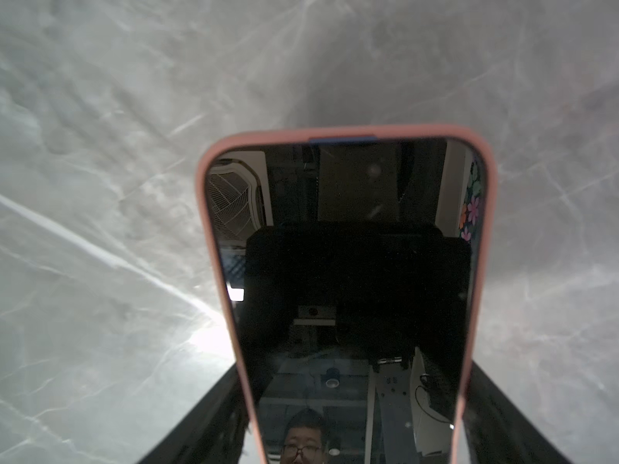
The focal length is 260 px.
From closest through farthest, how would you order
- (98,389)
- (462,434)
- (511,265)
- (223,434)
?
(223,434)
(511,265)
(462,434)
(98,389)

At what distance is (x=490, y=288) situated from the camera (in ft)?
0.370

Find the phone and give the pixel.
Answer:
[348,261]

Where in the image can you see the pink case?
(209, 224)

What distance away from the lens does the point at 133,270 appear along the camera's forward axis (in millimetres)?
136

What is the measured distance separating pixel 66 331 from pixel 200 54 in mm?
140

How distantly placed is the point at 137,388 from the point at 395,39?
0.199 meters

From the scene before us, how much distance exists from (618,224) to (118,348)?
244mm

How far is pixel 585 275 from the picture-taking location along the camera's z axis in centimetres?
10.4

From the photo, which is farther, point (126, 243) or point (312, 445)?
point (126, 243)

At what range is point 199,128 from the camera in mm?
114

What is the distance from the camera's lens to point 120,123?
0.118m

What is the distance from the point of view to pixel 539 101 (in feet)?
0.296

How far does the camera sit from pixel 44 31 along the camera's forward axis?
0.370 ft

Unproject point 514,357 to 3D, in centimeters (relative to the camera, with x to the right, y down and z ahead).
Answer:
(10.5, 6.1, 12.1)

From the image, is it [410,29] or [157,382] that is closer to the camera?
[410,29]

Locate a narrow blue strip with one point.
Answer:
[342, 139]

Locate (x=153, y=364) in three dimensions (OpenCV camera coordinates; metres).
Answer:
(-0.077, 0.063, 0.149)

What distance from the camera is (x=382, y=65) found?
97 millimetres

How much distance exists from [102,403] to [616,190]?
0.269 m
